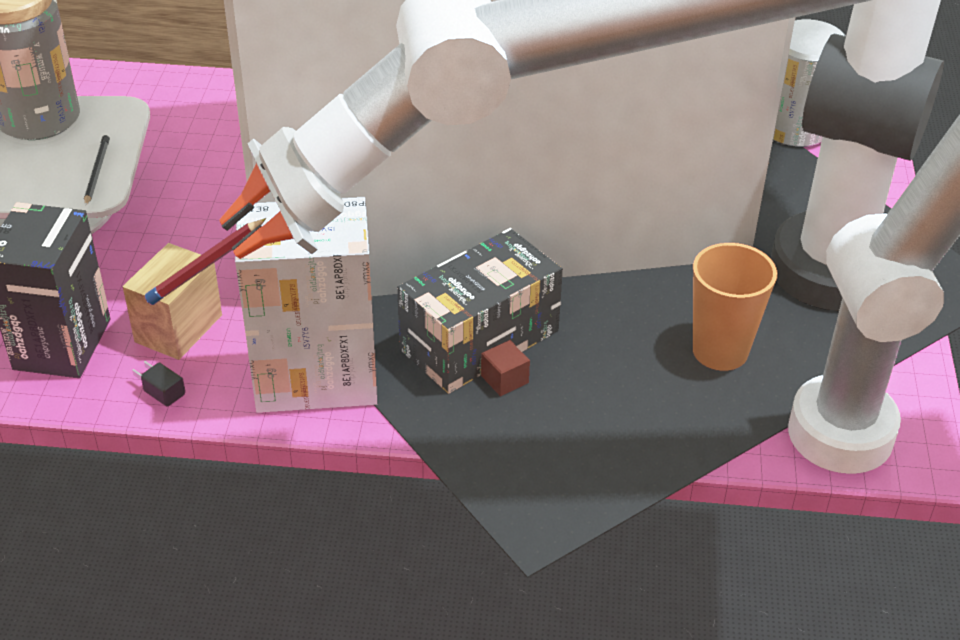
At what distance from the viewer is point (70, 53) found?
8.261ft

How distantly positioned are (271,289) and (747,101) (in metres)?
0.43

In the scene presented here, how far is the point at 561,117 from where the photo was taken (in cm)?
117.8

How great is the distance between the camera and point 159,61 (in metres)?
2.51

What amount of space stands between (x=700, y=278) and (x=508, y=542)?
27.1cm

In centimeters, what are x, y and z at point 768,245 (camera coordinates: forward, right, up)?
(133.7, 27.2, 7.0)

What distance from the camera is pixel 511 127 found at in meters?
1.18

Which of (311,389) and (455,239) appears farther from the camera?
(455,239)

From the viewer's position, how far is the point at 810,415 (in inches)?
44.44

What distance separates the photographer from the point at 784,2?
85.9 cm

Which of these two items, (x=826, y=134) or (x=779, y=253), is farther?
(x=779, y=253)

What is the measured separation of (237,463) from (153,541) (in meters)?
0.20

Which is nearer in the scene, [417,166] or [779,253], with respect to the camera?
[417,166]

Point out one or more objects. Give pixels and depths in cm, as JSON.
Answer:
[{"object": "box", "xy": [310, 316], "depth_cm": 110.4}]

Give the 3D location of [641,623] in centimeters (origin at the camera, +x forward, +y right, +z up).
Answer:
(210.1, 24.0, -45.0)

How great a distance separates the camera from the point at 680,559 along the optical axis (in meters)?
2.19

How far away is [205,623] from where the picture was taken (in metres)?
2.09

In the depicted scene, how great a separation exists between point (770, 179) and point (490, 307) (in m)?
0.40
